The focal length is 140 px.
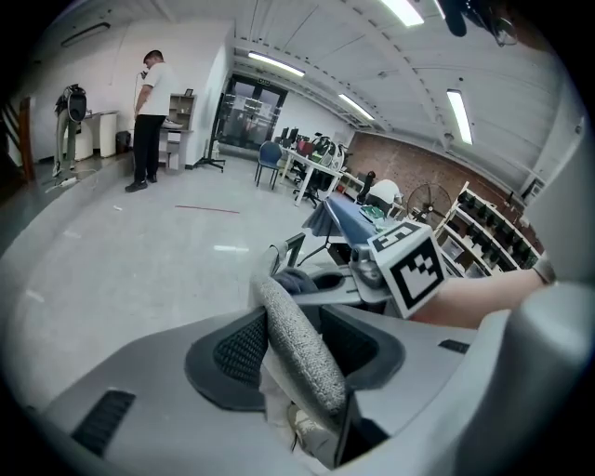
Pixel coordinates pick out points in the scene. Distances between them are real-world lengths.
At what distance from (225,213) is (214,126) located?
2093 millimetres

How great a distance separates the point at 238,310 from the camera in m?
0.74

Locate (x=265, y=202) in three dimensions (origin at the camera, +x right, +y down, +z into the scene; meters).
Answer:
(-0.418, -0.533, 1.987)

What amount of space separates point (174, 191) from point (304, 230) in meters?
1.75

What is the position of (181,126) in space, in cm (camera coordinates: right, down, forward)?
(-169.1, -168.8, 142.5)

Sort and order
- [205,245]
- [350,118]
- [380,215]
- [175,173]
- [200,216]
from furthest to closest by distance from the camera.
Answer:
[350,118], [175,173], [200,216], [205,245], [380,215]

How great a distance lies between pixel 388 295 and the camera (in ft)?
0.38

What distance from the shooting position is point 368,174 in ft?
10.05

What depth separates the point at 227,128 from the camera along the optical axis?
3.56 metres

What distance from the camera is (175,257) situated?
81.9cm

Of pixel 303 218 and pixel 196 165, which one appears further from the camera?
pixel 196 165

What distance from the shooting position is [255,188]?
228.8 cm

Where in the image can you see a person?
(149, 121)

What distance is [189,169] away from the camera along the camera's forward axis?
206.3 centimetres

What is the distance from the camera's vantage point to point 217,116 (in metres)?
1.89

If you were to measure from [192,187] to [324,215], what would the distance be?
6.034 ft

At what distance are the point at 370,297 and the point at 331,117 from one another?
6028 millimetres

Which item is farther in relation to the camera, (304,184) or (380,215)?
(304,184)
